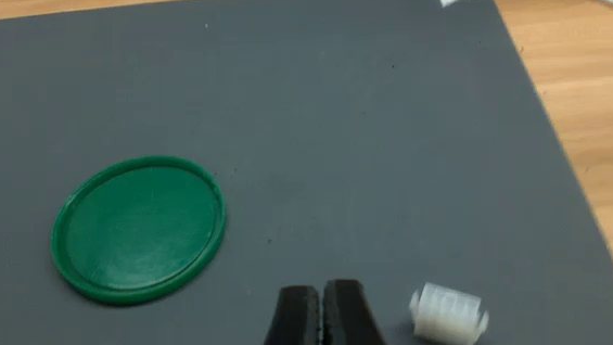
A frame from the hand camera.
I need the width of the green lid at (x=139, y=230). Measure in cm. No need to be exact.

Approximately 8 cm

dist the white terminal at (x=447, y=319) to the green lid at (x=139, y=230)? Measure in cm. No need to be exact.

Approximately 15 cm

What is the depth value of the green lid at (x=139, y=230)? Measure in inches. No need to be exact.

Approximately 13 in

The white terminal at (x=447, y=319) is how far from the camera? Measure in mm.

Approximately 263 mm

